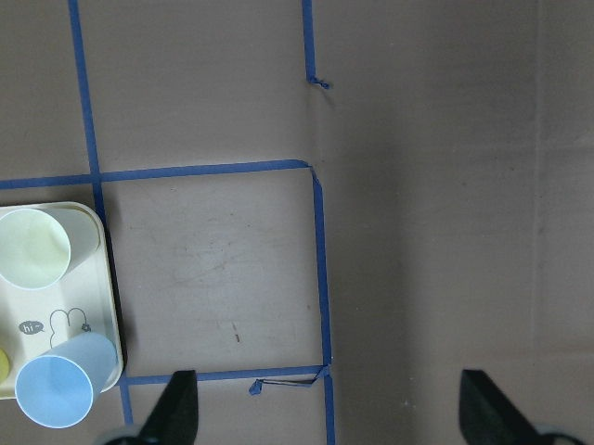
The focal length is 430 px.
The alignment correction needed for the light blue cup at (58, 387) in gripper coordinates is 275 millimetres left and 153 millimetres down.
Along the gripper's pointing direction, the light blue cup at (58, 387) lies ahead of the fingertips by 287 millimetres.
